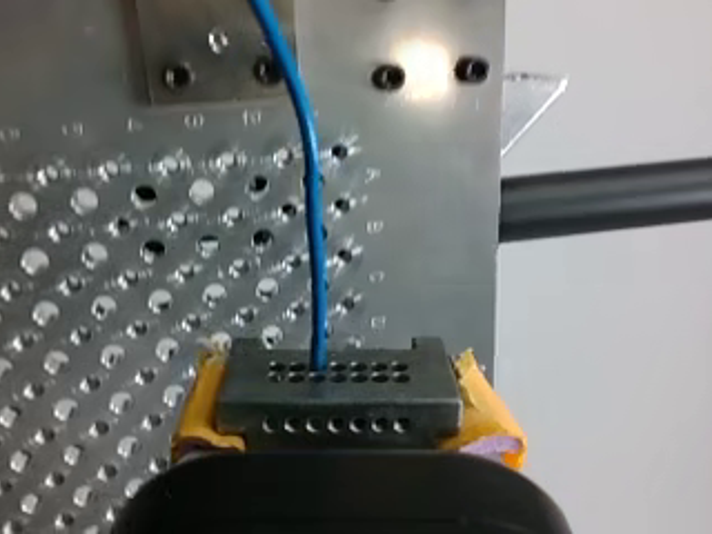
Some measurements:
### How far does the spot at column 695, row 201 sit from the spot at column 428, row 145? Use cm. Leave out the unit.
14.1

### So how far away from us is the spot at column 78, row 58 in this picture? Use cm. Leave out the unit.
21.4

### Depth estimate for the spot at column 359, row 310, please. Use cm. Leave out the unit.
26.1

